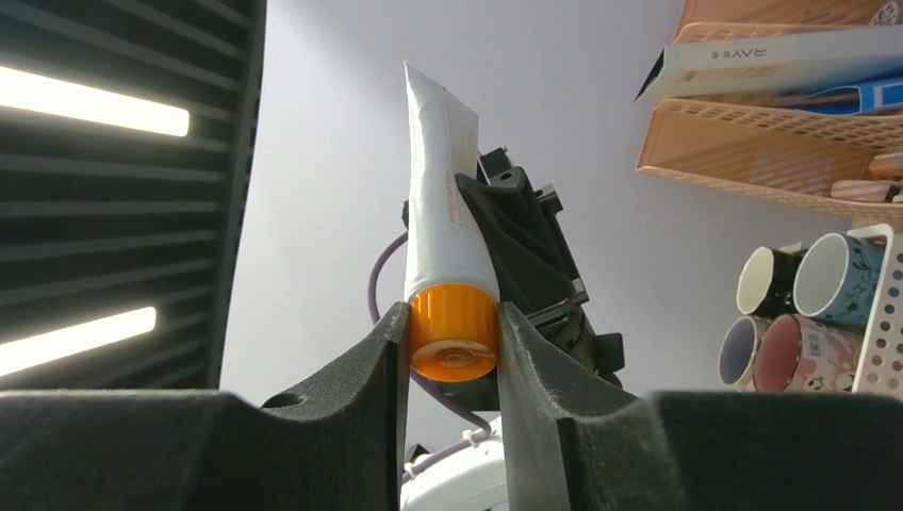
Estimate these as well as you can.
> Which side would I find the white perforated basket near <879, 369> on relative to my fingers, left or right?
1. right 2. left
1
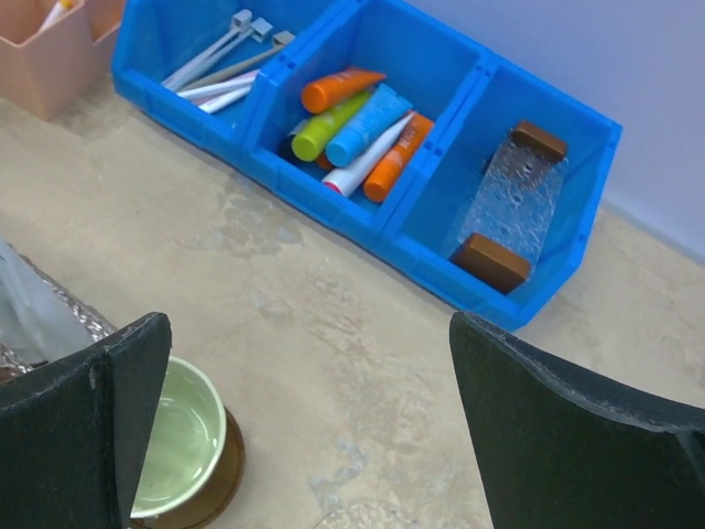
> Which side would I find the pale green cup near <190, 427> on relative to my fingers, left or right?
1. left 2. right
1
